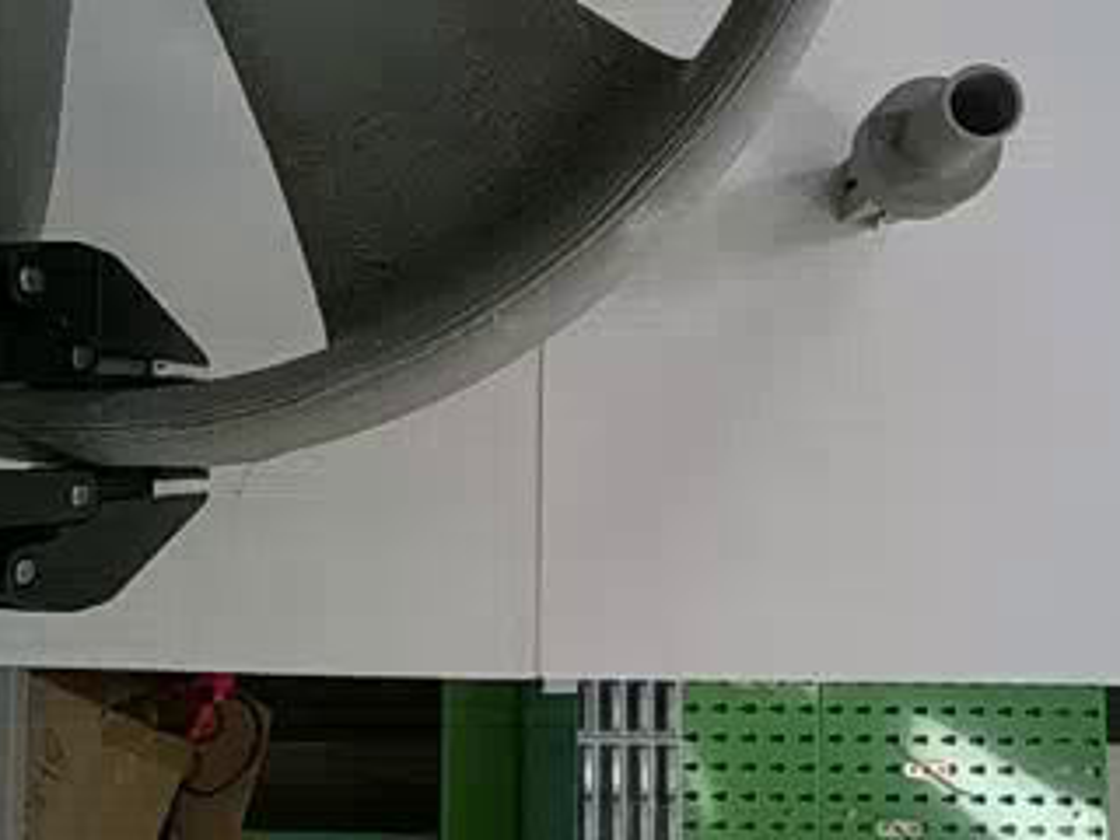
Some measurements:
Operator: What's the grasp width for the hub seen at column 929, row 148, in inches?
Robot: 3 in
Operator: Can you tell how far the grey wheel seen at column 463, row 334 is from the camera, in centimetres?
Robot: 12 cm
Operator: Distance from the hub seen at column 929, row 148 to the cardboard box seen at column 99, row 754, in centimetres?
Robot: 85 cm
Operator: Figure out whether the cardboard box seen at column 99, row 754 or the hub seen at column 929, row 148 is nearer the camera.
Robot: the hub
